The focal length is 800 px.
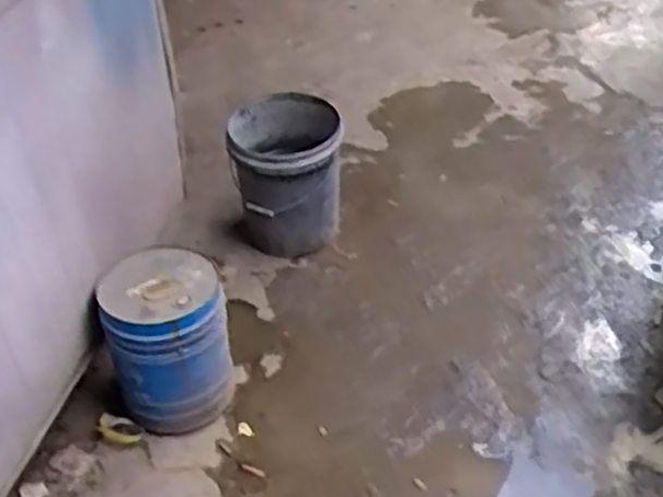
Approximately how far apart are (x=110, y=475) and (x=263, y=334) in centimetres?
52.2

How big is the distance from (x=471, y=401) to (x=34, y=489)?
1024 mm

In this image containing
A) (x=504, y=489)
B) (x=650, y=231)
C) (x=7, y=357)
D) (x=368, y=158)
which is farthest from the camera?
(x=368, y=158)

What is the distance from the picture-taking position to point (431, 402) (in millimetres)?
1948

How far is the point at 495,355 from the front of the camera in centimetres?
205.0

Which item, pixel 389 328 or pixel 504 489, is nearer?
pixel 504 489

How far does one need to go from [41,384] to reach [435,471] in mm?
868

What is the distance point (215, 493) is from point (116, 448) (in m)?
0.276

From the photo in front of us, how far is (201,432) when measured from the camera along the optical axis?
189.5cm

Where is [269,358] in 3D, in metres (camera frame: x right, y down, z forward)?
(-0.157, 0.278, 2.021)

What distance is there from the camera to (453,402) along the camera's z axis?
1950 mm

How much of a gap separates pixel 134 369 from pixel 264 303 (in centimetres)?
50.4

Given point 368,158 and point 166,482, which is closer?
point 166,482

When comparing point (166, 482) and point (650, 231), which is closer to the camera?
point (166, 482)

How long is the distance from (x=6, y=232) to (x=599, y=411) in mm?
1350

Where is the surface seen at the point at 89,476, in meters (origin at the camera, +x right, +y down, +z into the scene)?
(-0.543, 0.513, 1.813)

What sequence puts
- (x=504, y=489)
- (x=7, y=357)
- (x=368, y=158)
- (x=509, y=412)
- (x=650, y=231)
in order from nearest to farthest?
1. (x=7, y=357)
2. (x=504, y=489)
3. (x=509, y=412)
4. (x=650, y=231)
5. (x=368, y=158)

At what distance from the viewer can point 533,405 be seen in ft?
6.532

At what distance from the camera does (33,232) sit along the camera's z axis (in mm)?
1443

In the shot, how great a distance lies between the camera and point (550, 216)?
2.422 m

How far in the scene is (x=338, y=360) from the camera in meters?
2.063

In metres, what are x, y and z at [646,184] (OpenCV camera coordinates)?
(1.032, -0.211, 2.577)

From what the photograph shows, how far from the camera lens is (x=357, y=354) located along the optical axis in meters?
2.068
